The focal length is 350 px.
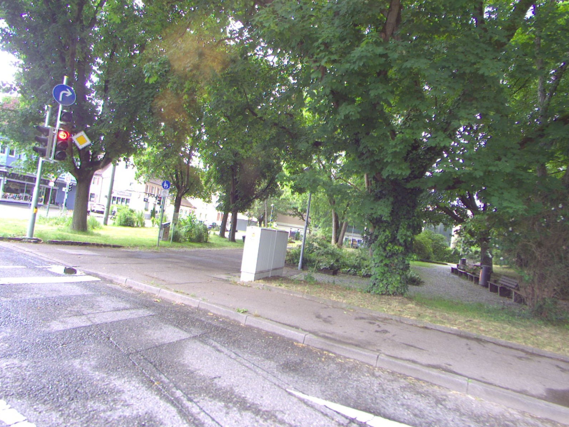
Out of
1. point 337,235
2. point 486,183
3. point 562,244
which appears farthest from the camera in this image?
point 337,235

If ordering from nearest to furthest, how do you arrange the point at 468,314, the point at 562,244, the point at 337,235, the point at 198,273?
the point at 562,244 < the point at 468,314 < the point at 198,273 < the point at 337,235

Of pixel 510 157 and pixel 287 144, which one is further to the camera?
pixel 287 144

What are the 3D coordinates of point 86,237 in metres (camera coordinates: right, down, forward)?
(-8.22, 0.96, 14.80)

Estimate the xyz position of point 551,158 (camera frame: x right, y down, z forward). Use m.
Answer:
(5.65, -1.11, 7.33)

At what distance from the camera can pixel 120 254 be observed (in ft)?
38.0

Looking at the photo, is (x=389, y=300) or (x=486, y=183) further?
(x=389, y=300)

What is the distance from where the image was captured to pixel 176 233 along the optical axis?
772 inches

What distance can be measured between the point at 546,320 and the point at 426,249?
3345 cm

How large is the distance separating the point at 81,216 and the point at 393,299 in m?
14.1

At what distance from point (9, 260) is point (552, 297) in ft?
39.9

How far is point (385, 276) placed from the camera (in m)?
8.66

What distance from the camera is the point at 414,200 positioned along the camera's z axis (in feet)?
28.7

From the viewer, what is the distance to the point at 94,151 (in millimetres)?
15052

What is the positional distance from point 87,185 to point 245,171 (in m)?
10.6

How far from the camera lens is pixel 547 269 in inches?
292

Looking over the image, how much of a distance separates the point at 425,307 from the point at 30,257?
947cm

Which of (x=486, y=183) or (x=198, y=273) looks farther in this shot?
(x=198, y=273)

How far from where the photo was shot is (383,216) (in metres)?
8.95

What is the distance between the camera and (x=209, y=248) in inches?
766

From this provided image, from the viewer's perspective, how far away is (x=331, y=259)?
50.4 feet

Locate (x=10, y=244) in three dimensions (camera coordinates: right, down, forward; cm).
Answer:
(-758, 82, 989)

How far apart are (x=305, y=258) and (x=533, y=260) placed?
8.57 meters
